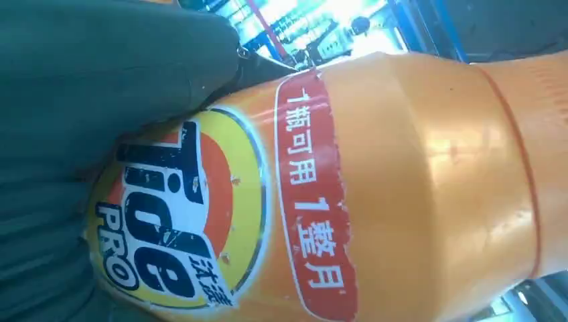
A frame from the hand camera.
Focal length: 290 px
[INFO] distance camera to the spot at pixel (339, 49): 9.6ft.
[INFO] sensor-to-spot at pixel (317, 52) distance: 9.5ft.
[INFO] line length the spot at pixel (317, 52) to the spot at pixel (339, 49): 0.7ft.
